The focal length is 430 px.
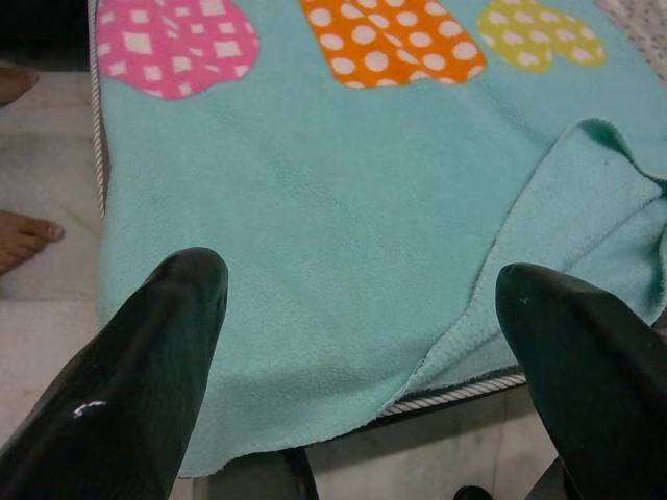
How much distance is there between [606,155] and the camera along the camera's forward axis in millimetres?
316

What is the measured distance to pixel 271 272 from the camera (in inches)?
9.31

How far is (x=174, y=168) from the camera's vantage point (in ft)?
0.838

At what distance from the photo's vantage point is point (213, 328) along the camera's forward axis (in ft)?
0.303

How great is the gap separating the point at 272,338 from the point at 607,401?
6.90 inches

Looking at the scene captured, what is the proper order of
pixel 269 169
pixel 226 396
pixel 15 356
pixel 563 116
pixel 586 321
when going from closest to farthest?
pixel 586 321 < pixel 226 396 < pixel 269 169 < pixel 563 116 < pixel 15 356

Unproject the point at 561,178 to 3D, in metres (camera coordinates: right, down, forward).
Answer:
(0.159, -0.051, 0.301)

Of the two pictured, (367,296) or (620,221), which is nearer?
(367,296)

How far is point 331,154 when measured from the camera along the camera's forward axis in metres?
0.285

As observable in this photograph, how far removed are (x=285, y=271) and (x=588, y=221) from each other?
0.680 feet

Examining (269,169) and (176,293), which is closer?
(176,293)

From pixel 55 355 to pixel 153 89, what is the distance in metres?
0.490

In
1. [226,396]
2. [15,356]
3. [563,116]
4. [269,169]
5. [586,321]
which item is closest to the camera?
[586,321]

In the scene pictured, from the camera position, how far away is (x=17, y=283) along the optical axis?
63.1cm

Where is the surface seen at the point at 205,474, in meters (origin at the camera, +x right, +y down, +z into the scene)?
(-0.068, 0.115, 0.216)

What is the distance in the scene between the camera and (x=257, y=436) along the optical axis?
0.735 feet

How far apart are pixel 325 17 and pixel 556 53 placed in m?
0.217

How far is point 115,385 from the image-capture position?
5.7 cm

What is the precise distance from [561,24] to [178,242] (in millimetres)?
422

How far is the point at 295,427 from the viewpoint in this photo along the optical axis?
0.228m

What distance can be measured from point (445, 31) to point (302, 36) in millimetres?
126

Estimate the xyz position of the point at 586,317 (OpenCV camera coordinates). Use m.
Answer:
(0.042, 0.011, 0.070)

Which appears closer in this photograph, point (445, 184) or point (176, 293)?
point (176, 293)
